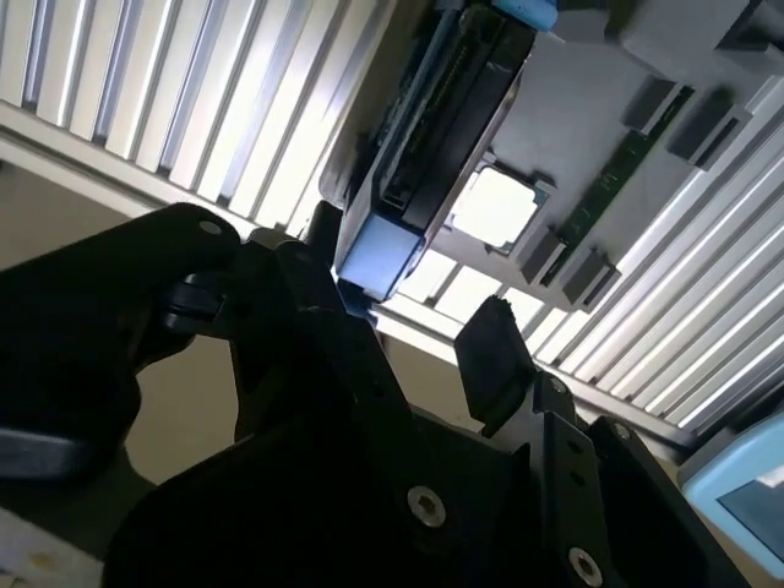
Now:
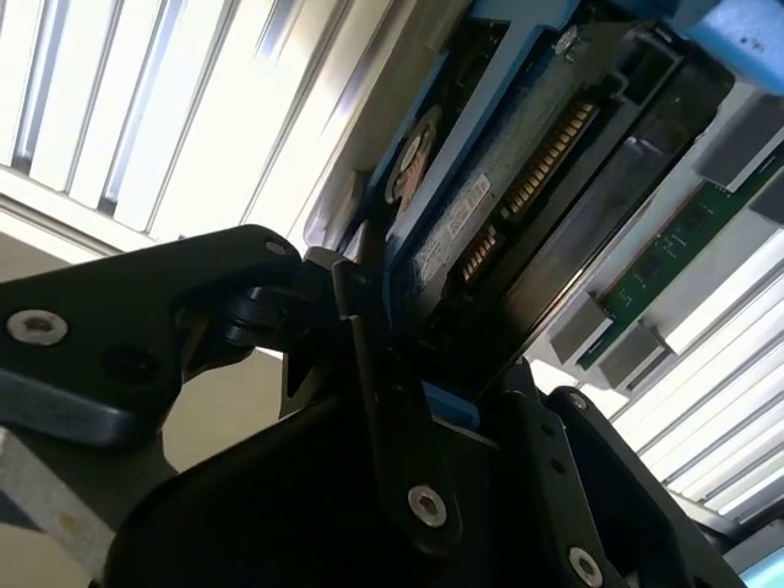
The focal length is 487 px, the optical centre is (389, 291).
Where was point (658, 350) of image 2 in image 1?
[605, 269]
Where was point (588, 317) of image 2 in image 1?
[547, 245]
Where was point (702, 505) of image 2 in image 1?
[662, 419]
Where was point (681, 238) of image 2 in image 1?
[614, 175]
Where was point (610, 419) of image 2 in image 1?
[578, 340]
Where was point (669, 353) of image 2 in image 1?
[614, 271]
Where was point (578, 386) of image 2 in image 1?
[549, 311]
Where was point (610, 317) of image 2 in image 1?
[564, 243]
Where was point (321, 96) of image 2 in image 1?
[328, 77]
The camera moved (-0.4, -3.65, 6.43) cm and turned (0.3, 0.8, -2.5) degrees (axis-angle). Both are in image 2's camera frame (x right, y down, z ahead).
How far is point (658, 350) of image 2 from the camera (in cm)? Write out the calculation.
Same point in image 1: (605, 269)
Lens distortion: small
With the camera's turn undone = (605, 269) rotated by (-0.3, -0.8, 2.5) degrees = (598, 281)
Disparity in y = 281 - 350 = -69 px
Pixels from centre = 281 - 291 = -10 px
Depth = (focal length · move down - pixels from centre · move ahead) / disparity = (487 · (-3.65) - (-10) · 6.43) / (-69) = (-1777.55 - (-64.3)) / (-69) = -1713.25 / (-69) = 24.8 cm
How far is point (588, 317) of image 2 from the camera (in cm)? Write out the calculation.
Same point in image 1: (547, 245)
Lens distortion: small
With the camera's turn undone = (547, 245) rotated by (-0.3, -0.8, 2.5) degrees = (541, 255)
Disparity in y = 255 - 317 = -62 px
Pixels from centre = 255 - 291 = -36 px
Depth = (focal length · move down - pixels from centre · move ahead) / disparity = (487 · (-3.65) - (-36) · 6.43) / (-62) = (-1777.55 - (-231.48)) / (-62) = -1546.07 / (-62) = 24.9 cm
